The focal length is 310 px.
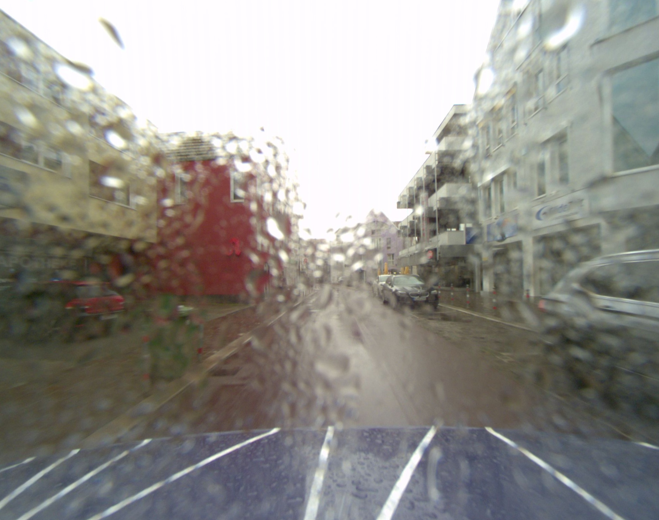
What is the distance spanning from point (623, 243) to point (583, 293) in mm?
7933

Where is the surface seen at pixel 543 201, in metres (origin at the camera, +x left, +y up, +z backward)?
(-8.67, 2.36, -12.42)

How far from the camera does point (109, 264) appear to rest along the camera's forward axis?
18.0 meters

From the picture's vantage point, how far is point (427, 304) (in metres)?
12.2

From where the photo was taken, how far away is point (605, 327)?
301cm

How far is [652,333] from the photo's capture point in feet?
8.47

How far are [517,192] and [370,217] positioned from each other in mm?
41982

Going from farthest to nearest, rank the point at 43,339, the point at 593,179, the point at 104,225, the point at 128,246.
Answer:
the point at 128,246, the point at 104,225, the point at 593,179, the point at 43,339

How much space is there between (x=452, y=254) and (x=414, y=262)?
23.6ft

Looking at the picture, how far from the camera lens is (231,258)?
1758 centimetres

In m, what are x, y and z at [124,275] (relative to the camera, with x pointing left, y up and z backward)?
(11.87, -0.90, -17.84)

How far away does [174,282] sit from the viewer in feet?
58.6

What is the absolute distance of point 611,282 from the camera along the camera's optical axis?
10.4ft

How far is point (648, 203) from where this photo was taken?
23.5ft

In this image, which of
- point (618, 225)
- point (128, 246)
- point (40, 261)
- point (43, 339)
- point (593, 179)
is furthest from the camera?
point (128, 246)

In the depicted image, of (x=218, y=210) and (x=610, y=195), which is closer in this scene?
(x=610, y=195)

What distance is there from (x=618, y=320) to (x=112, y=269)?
21.5 metres

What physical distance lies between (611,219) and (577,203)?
3105 mm

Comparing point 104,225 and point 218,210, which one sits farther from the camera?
point 218,210

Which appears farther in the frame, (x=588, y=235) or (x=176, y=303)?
(x=176, y=303)

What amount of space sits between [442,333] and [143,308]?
46.1 feet

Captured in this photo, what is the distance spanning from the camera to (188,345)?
16.5ft

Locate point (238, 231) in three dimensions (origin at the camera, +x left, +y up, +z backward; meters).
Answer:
(5.18, 1.59, -17.61)
